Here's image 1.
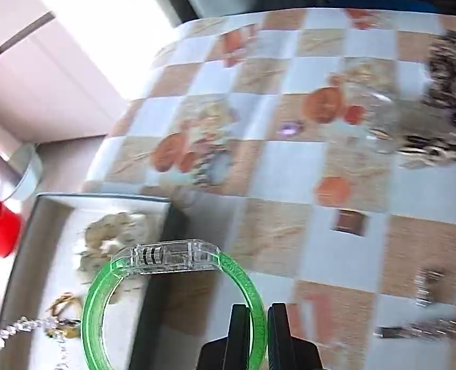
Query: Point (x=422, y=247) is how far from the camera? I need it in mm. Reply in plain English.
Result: About 220mm.
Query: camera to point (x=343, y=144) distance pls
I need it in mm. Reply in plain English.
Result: Close to 293mm.
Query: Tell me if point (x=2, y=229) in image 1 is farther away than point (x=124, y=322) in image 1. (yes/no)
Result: yes
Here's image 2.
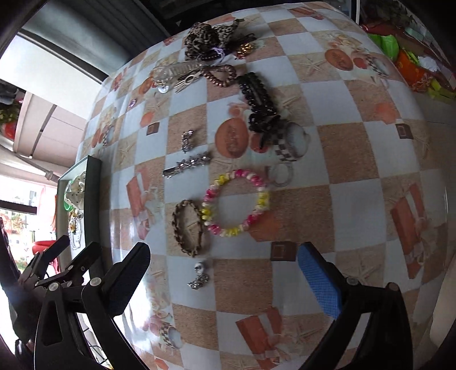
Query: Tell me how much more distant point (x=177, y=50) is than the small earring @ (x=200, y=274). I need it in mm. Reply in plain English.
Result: Around 100mm deeper.
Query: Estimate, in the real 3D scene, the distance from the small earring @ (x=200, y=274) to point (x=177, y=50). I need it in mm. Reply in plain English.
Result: Somewhere around 430mm.
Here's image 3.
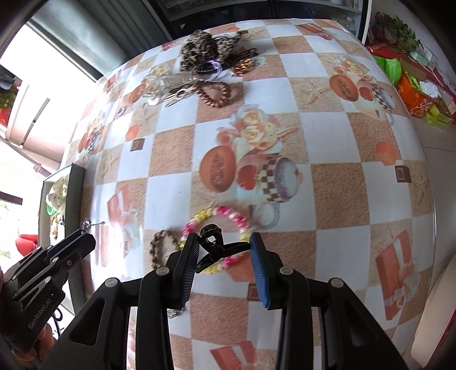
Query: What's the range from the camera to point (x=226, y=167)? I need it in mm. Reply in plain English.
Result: The depth is 184mm.
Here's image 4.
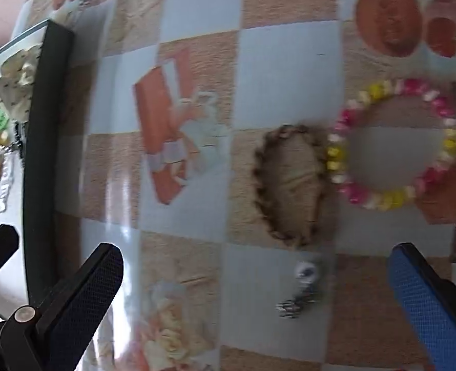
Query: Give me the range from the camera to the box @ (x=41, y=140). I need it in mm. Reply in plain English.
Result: Depth: 239mm.
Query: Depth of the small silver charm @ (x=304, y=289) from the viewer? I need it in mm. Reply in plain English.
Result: I'd estimate 159mm.
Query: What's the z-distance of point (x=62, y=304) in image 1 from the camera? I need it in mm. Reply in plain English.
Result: About 312mm.
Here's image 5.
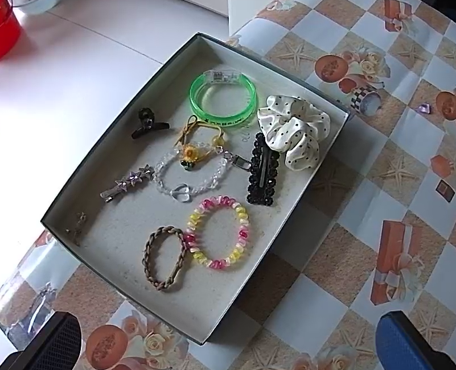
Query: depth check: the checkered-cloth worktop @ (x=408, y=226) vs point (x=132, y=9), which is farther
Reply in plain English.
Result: I think point (x=132, y=9).
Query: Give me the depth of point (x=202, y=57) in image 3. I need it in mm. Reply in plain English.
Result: 209mm, roughly.
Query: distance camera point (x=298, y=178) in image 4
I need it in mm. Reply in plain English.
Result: The depth is 165mm.
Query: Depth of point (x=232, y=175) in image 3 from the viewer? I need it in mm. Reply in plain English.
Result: It's about 181mm away.
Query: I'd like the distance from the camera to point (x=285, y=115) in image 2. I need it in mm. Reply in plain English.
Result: I'd estimate 176mm.
